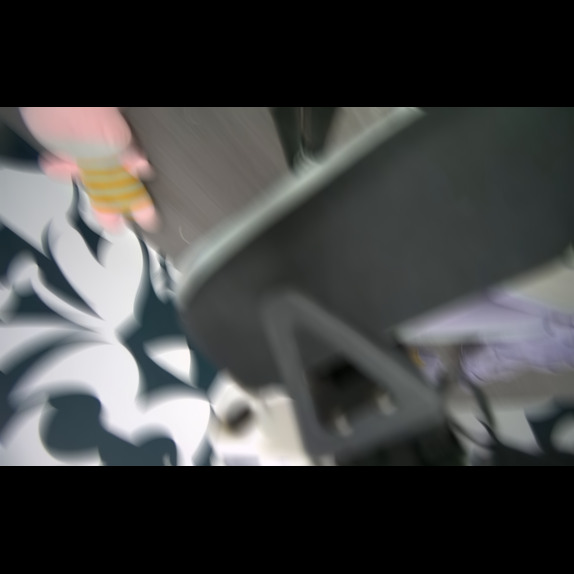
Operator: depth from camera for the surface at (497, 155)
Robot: 0.069 metres
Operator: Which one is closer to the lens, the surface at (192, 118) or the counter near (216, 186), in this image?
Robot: the surface at (192, 118)
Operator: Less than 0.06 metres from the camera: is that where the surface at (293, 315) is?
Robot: nope
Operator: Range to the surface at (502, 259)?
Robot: 0.085 metres
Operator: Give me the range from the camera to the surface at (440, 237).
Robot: 0.083 metres
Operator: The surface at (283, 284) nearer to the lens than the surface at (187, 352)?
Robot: yep
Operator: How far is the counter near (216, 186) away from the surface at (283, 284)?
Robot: 0.311 metres
